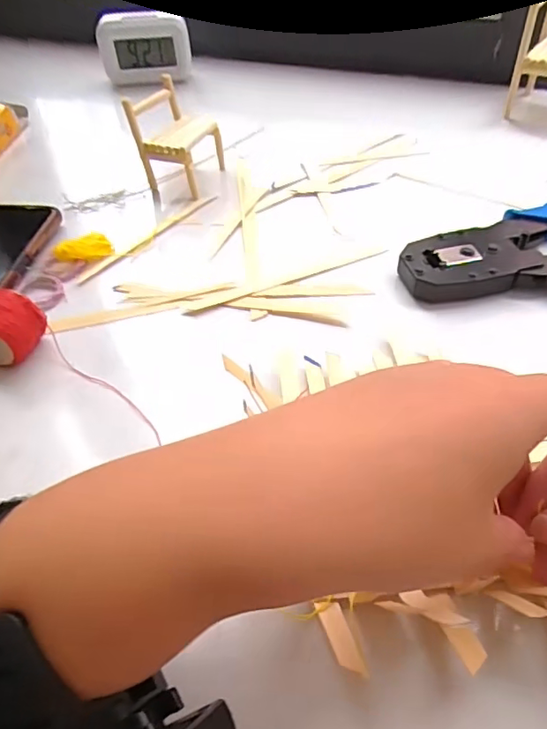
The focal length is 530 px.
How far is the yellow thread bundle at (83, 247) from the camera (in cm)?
35.1
